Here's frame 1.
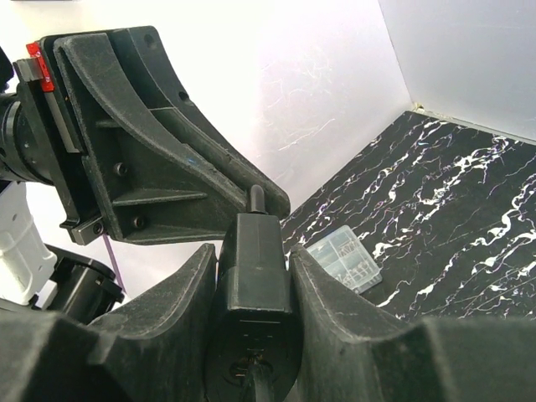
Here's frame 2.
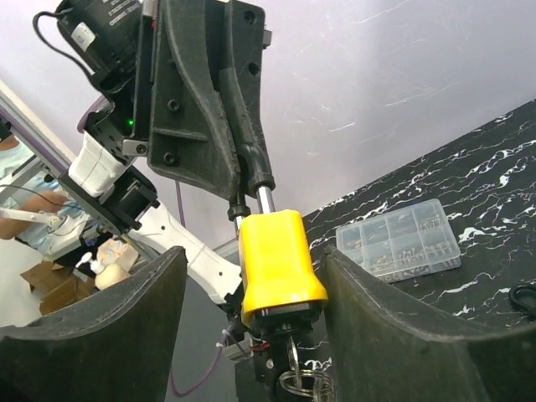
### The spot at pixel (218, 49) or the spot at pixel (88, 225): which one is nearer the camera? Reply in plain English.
Should be the spot at pixel (218, 49).

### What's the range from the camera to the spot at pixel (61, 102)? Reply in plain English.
Roughly 0.721 metres.

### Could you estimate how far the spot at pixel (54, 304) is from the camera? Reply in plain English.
It's roughly 2.391 metres from the lens.

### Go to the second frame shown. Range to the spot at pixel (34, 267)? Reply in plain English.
Maybe 2.433 metres.

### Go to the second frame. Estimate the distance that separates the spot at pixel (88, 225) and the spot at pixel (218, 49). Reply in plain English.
They're about 1.404 metres apart.

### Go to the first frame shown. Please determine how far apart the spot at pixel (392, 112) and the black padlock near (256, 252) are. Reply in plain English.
Somewhere around 0.936 metres.

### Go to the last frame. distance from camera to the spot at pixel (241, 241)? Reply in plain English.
Approximately 0.131 metres.

